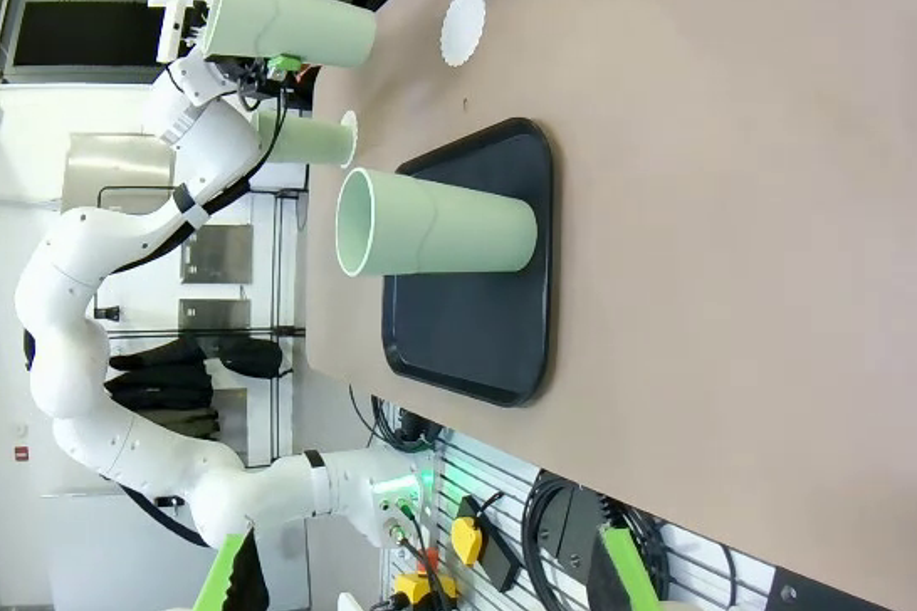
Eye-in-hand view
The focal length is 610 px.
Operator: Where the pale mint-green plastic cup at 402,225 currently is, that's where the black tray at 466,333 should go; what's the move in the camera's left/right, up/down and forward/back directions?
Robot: 6.4 centimeters to the left; 6.8 centimeters up; 18.4 centimeters back
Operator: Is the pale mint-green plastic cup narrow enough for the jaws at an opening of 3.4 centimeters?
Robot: no
